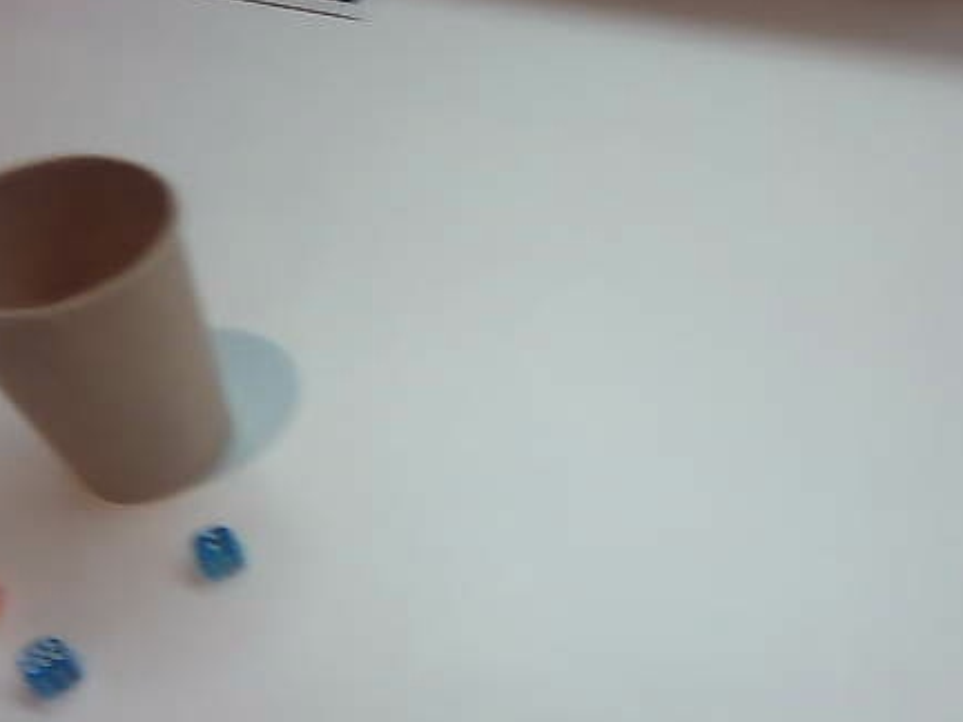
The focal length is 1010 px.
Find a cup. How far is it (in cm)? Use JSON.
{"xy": [54, 268], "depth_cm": 33.0}
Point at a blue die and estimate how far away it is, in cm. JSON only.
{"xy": [47, 667], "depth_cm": 28.4}
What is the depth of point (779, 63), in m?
0.523
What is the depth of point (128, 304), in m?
0.279
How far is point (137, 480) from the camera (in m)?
0.328
